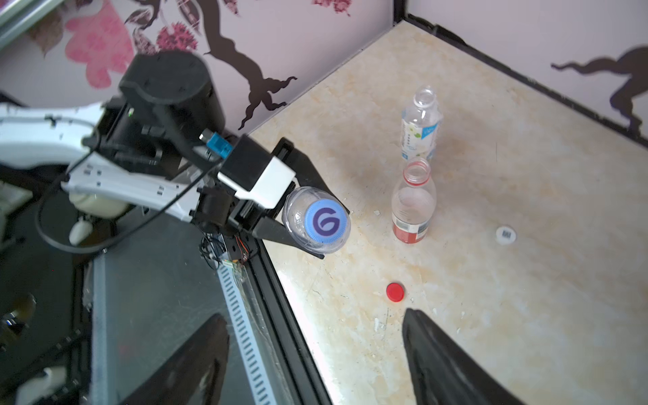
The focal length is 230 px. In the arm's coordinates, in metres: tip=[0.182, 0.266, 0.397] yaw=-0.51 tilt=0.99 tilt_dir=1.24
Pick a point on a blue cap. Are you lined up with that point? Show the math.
Blue cap: at (325, 221)
Where the gripper would land if lowered vertically: (371, 327)
Error right in the image ~ -0.005 m
Error up in the image ~ 0.060 m
Image right, in the arm's axes = (cos(yaw), sin(yaw)) = (cos(-0.51), sin(-0.51)) = (0.873, -0.488)
Image up, in the arm's axes = (-sin(yaw), cos(yaw)) = (0.488, 0.873)
Move = error right * image right + error up * image up = -0.005 * (0.873, -0.488) + 0.060 * (0.488, 0.873) = (0.025, 0.055) m
New position = tip + move = (0.182, 0.266) + (0.025, 0.055) = (0.207, 0.321) m
Length of the move = sqrt(0.025**2 + 0.055**2) = 0.060 m
Lined up (within 0.02 m)? 0.060 >= 0.02, so no
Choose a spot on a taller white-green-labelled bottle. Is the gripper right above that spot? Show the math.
Taller white-green-labelled bottle: at (422, 115)
Where the gripper would land if lowered vertically: (371, 327)
Error right in the image ~ 0.119 m
Error up in the image ~ 0.273 m
Image right, in the arm's axes = (cos(yaw), sin(yaw)) = (cos(-0.51), sin(-0.51)) = (0.873, -0.488)
Image up, in the arm's axes = (-sin(yaw), cos(yaw)) = (0.488, 0.873)
Move = error right * image right + error up * image up = 0.119 * (0.873, -0.488) + 0.273 * (0.488, 0.873) = (0.237, 0.180) m
New position = tip + move = (0.182, 0.266) + (0.237, 0.180) = (0.419, 0.446) m
Length of the move = sqrt(0.237**2 + 0.180**2) = 0.298 m
Lined up (within 0.02 m)? 0.298 >= 0.02, so no
